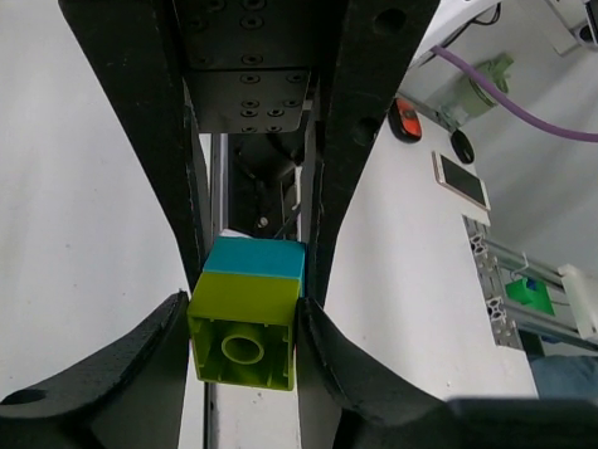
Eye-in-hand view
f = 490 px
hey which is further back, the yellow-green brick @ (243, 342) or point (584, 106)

Point (584, 106).

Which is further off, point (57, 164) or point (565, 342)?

Point (565, 342).

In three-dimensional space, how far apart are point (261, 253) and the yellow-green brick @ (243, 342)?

1.2 inches.

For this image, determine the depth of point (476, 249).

34.6 inches.

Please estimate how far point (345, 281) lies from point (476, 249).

13.9 inches.

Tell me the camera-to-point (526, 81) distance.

42.0 inches.

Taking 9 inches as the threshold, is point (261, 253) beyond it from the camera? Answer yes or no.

No.

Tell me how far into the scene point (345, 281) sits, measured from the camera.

24.7 inches.

